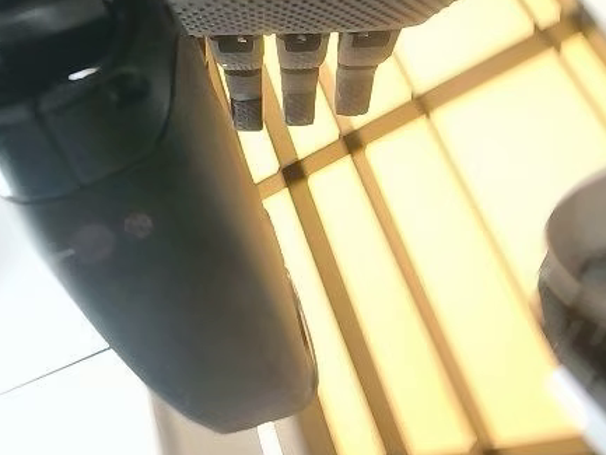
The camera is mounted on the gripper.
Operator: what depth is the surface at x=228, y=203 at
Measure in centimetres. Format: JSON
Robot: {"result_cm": 6.3}
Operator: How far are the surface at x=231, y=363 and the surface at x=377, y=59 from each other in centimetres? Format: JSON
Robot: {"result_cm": 10.1}
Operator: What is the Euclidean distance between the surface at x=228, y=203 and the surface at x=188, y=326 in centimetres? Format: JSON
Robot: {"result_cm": 2.2}
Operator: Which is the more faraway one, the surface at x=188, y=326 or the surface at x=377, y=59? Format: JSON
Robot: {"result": "surface at x=377, y=59"}
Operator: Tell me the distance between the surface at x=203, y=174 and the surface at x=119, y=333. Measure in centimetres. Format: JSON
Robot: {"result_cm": 3.2}
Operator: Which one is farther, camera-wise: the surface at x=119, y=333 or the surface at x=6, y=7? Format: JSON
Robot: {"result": "surface at x=119, y=333"}
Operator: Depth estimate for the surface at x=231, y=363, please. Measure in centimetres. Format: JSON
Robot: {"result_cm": 7.9}
